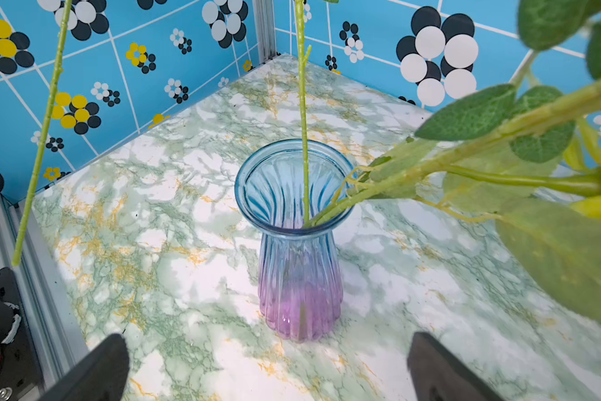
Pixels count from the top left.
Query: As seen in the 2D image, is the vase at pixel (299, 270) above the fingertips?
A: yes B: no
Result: A
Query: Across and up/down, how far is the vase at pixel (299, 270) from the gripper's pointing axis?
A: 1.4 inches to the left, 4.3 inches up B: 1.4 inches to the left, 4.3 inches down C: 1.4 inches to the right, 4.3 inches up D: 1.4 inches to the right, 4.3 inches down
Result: D
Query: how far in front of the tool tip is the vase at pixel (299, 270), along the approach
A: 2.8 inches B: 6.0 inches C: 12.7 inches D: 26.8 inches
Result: B
